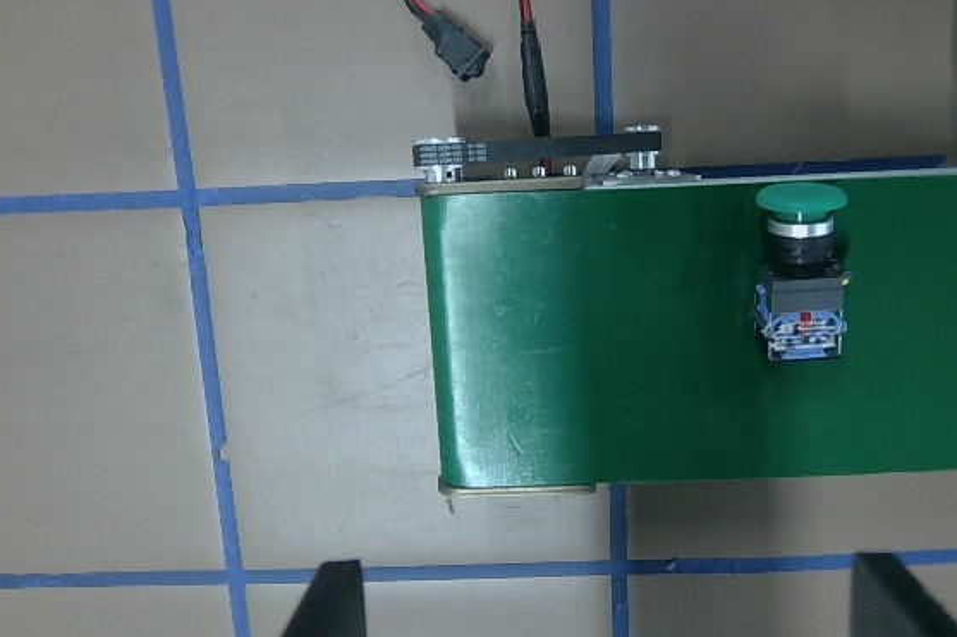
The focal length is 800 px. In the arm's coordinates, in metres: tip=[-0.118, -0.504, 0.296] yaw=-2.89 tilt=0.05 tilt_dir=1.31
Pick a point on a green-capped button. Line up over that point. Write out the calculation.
Green-capped button: pixel (792, 200)
Going straight down, the gripper lands at: (578, 332)
Gap right in the picture ≈ 0.098 m
Gap up in the picture ≈ 0.063 m
Picture right, in the arm's axes = (cos(yaw), sin(yaw)) = (cos(-2.89), sin(-2.89)) = (-0.969, -0.249)
Picture up, in the arm's axes = (-sin(yaw), cos(yaw)) = (0.249, -0.969)
Move = gap right × picture right + gap up × picture up = 0.098 × (-0.969, -0.249) + 0.063 × (0.249, -0.969) = (-0.079, -0.085) m
New position = tip + move = (-0.118, -0.504) + (-0.079, -0.085) = (-0.197, -0.589) m
Length of the move = √((-0.079)² + (-0.085)²) = 0.116 m
Lined up already (within 0.02 m)? 0.116 ≥ 0.02, so no
